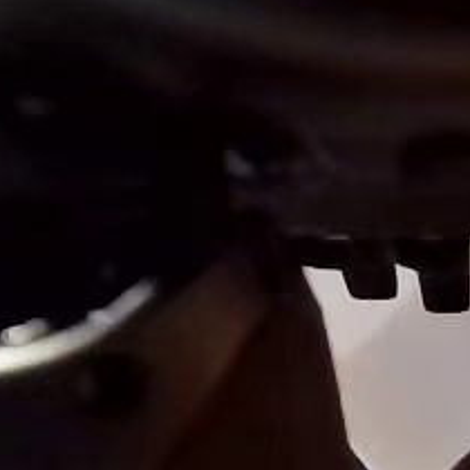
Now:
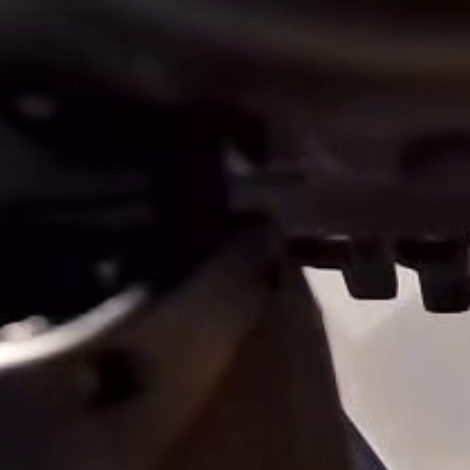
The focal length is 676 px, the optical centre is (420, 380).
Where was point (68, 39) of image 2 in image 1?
on the gripper
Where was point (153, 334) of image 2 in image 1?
on the gripper
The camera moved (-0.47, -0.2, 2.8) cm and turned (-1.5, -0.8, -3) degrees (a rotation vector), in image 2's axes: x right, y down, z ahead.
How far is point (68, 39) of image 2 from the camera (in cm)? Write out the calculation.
In image 1: it moves with the camera, so can't triangulate
Depth ≈ 5.2 cm
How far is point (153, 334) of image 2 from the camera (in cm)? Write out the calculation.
In image 1: it moves with the camera, so can't triangulate
Depth ≈ 5.2 cm
